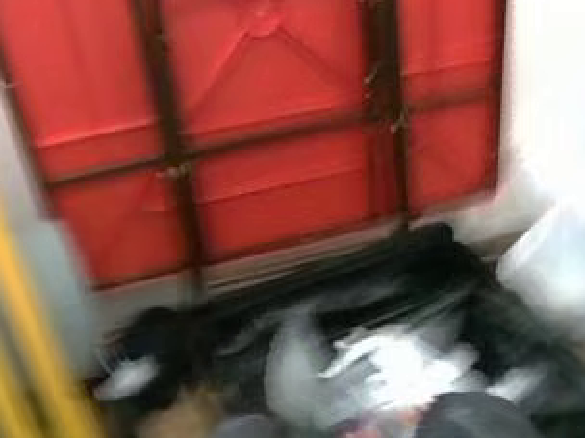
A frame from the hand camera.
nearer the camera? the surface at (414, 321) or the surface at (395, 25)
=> the surface at (414, 321)
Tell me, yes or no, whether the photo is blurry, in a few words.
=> Yes, it's blurry.
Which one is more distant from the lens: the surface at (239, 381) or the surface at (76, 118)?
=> the surface at (76, 118)
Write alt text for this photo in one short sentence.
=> A blurry, tilted view of a red panel with dark bars above a pile of black and white items.
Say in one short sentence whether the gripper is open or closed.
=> I can't tell, because the gripper's jaws can't be made out clearly in this blurry photo.
